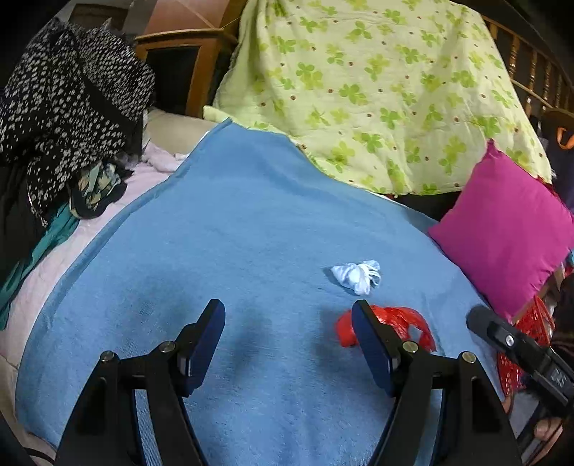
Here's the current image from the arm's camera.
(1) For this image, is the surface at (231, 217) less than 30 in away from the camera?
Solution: yes
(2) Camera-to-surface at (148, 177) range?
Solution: about 15.7 in
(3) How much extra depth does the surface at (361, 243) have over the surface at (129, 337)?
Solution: about 9.6 in
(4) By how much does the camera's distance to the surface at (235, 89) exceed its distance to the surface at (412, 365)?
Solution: about 27.3 in
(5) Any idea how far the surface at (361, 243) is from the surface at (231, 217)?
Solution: about 9.6 in
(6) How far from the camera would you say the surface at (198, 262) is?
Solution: about 10.4 in
